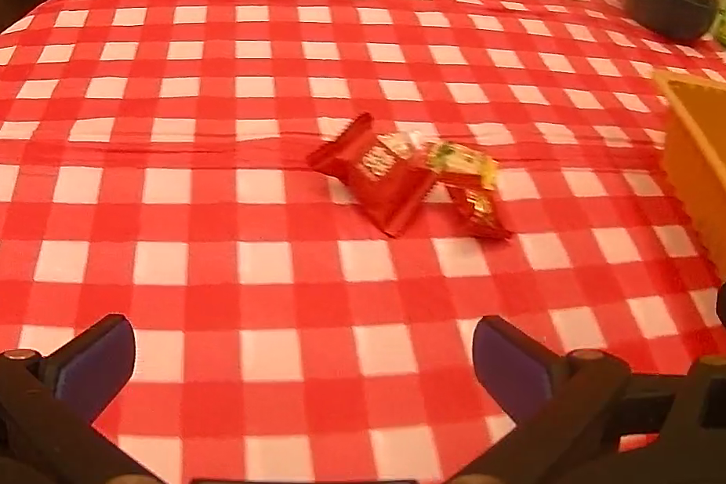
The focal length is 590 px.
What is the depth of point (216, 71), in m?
0.434
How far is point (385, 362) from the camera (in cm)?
26.6
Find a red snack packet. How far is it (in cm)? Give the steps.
Pixel: (387, 174)
Edges: (339, 135), (419, 207)
Apparent size = √((419 − 339)² + (207 − 135)²) = 108 px
Physical size ≈ 6.2 cm
Depth = focal length × physical size / apparent size = 590 × 6.2 / 108 = 33.9 cm
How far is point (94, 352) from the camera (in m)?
0.112
